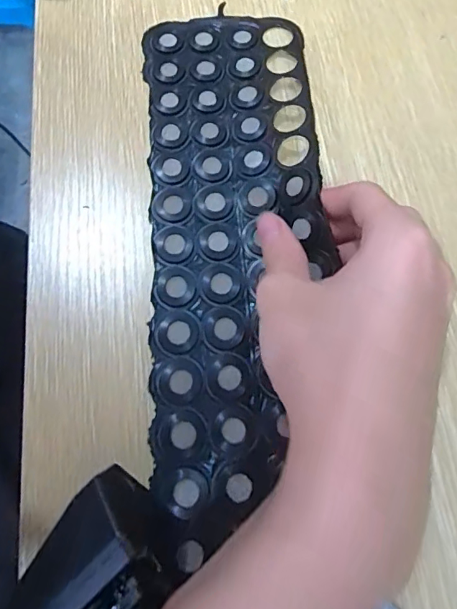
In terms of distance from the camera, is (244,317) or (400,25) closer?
(244,317)

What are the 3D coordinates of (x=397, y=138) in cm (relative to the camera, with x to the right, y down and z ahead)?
(9.9, -9.9, 27.6)

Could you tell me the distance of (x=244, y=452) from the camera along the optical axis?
0.776 ft

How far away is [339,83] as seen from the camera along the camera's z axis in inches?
11.02

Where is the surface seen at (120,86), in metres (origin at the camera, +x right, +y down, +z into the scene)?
(-0.066, -0.131, 0.273)

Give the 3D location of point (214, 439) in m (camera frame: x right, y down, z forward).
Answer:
(-0.007, 0.057, 0.238)

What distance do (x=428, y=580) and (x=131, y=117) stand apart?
0.862 ft

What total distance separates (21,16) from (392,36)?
40.64 inches

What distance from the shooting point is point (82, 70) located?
0.28 metres

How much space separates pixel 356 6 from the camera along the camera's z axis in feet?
0.97

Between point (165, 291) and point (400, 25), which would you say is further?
point (400, 25)

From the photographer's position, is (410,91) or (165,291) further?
(410,91)

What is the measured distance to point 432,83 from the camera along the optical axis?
28.7 centimetres

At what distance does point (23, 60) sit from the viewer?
110.7 centimetres

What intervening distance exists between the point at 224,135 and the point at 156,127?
0.130ft

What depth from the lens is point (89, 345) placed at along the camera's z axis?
0.809 feet

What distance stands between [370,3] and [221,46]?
0.11 meters

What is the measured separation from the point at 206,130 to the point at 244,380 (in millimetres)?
137

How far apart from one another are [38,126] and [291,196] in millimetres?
152

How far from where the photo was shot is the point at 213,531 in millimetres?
231

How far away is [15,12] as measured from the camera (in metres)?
0.99
